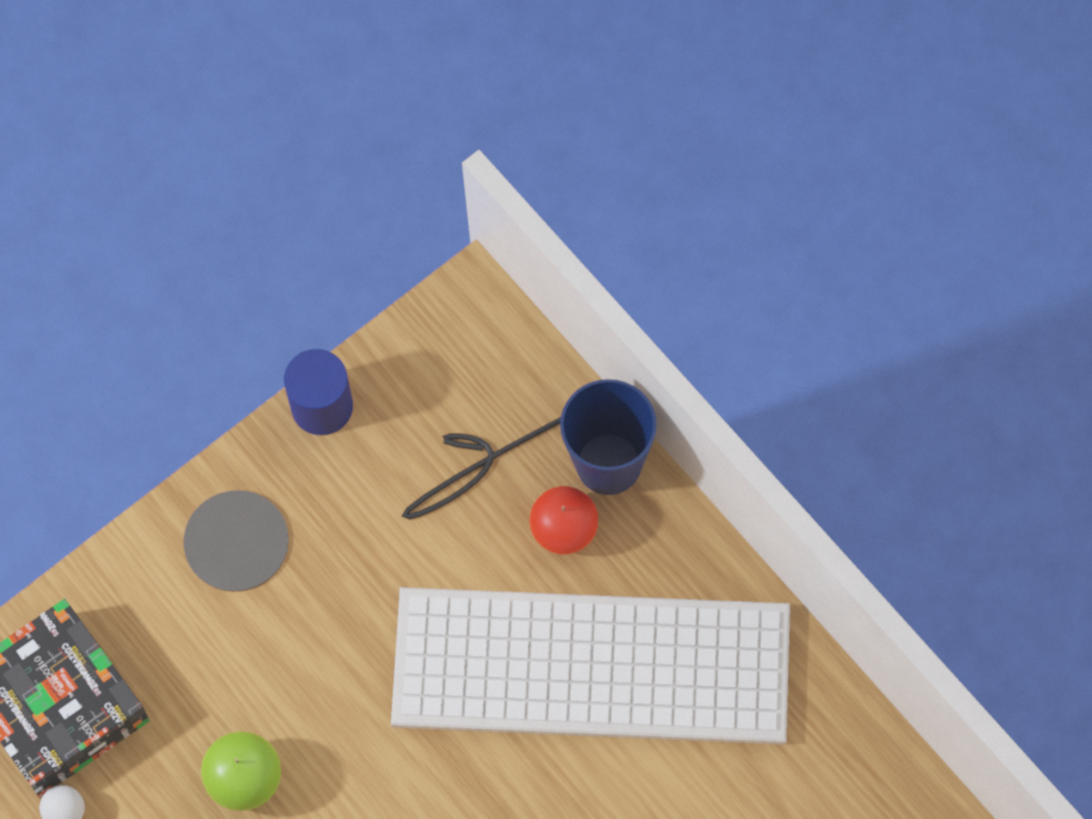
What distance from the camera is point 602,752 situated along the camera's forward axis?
327.9cm

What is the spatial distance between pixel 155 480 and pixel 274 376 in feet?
0.621

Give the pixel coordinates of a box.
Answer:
(61,699)

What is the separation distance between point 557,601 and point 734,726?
0.199 m

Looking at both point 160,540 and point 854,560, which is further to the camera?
point 854,560

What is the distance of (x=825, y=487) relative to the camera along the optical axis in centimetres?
425.2

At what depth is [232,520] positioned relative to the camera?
335.5 centimetres

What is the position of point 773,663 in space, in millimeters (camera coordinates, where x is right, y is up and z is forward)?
(206, -231, 3286)

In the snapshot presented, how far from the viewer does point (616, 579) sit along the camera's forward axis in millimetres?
3333

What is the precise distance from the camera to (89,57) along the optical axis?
14.625 ft

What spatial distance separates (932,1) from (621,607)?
140.2 centimetres

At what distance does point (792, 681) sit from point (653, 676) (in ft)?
0.417

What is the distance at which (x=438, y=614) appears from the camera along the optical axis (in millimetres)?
3309

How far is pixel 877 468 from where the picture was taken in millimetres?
4259

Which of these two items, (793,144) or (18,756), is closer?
(18,756)

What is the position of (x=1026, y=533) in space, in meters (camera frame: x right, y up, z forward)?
(0.563, -0.145, 4.228)

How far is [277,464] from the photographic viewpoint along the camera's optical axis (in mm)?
3377

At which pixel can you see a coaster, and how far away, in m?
(236, 540), 3.349 m
